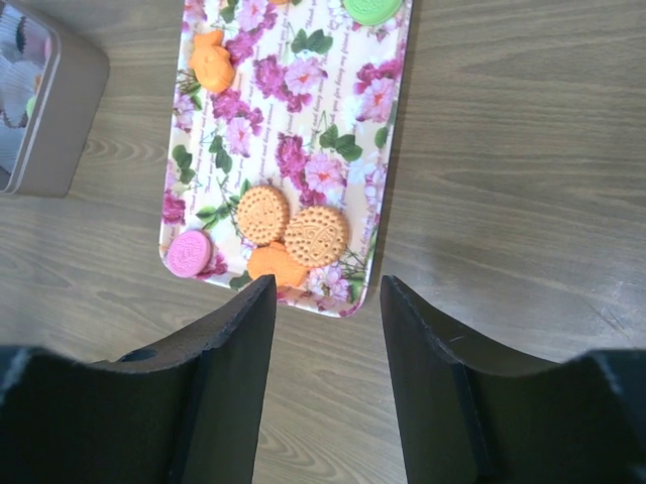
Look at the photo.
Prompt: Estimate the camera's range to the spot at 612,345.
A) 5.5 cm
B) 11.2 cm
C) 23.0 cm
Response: C

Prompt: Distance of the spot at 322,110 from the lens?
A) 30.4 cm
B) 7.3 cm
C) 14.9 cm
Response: A

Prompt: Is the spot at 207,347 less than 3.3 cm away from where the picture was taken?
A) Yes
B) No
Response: B

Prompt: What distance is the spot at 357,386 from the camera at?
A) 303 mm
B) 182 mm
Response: A

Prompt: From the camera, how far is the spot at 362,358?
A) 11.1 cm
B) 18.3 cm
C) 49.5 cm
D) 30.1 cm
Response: D

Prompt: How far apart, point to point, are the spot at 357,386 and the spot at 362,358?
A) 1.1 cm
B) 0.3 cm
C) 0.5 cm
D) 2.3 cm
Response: D

